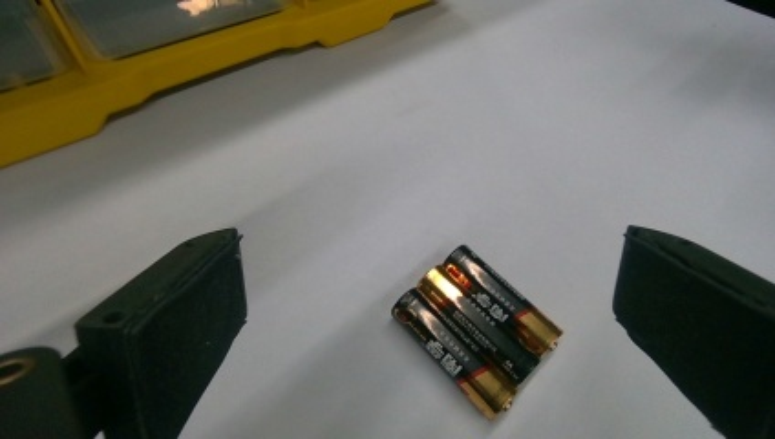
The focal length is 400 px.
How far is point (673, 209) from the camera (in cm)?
20.1
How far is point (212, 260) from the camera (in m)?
0.078
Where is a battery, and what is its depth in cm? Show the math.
Position in the image: (488, 390)
Opposite edges: (398, 299), (507, 408)
Size in pixels = √((507 - 398)² + (408 - 299)²) = 154 px
Physical size ≈ 5.0 cm
Distance = focal length × physical size / size in pixels = 400 × 5.0 / 154 = 13.0 cm
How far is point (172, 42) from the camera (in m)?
0.203
